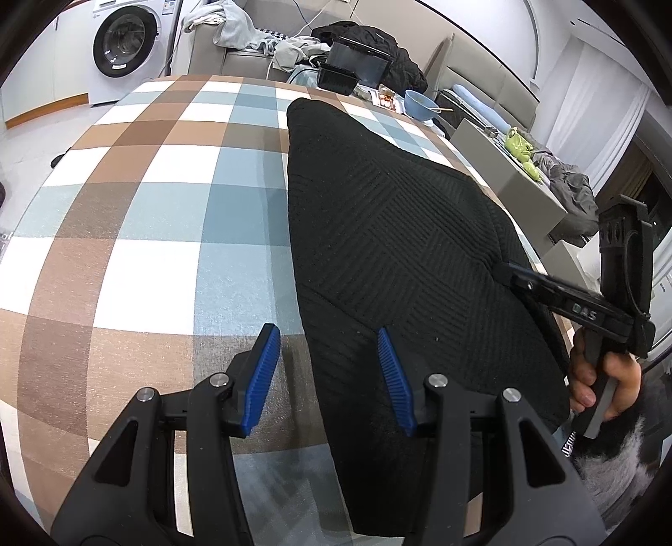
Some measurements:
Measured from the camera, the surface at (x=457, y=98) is 2071mm away.
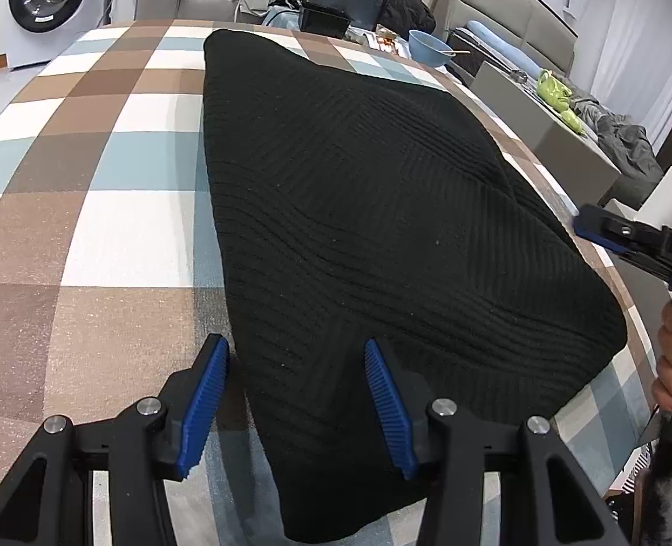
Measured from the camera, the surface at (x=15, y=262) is 114mm away.
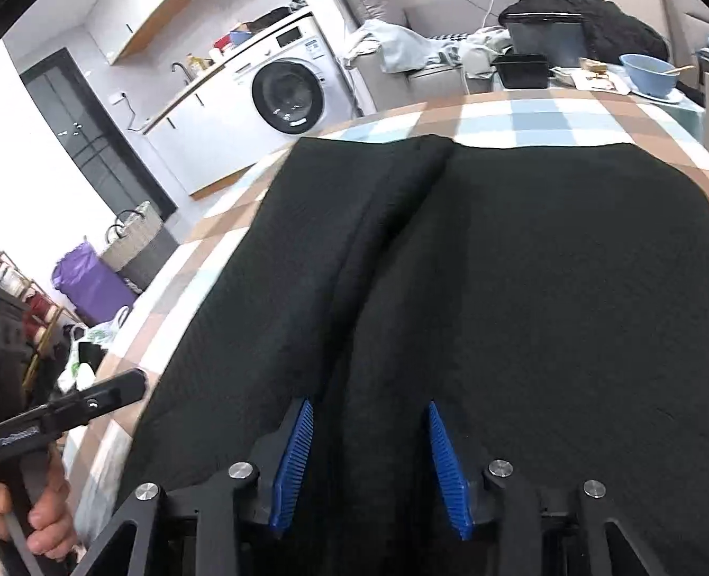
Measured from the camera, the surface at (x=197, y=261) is 324mm away.
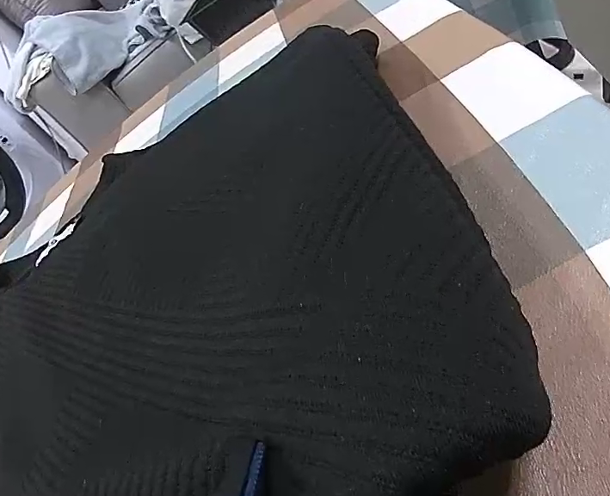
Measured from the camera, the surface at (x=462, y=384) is 110mm away.
